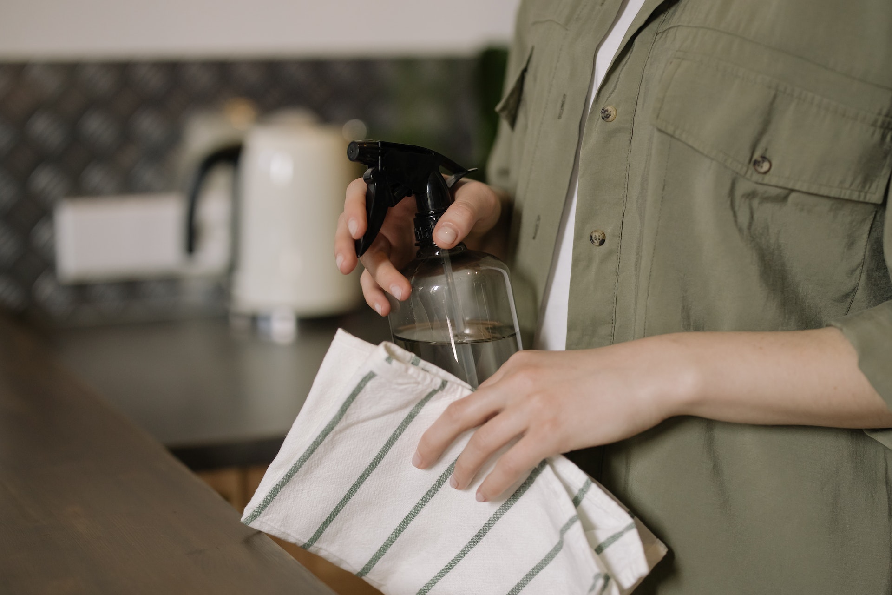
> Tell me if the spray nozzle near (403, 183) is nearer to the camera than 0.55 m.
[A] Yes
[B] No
[B]
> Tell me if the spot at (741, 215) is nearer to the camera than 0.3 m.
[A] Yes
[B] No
[B]
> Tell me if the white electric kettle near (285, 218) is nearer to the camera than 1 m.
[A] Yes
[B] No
[B]
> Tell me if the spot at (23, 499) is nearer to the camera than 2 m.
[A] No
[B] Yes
[B]
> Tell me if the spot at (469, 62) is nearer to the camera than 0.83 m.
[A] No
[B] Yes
[A]
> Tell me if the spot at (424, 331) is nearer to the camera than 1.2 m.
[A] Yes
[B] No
[A]
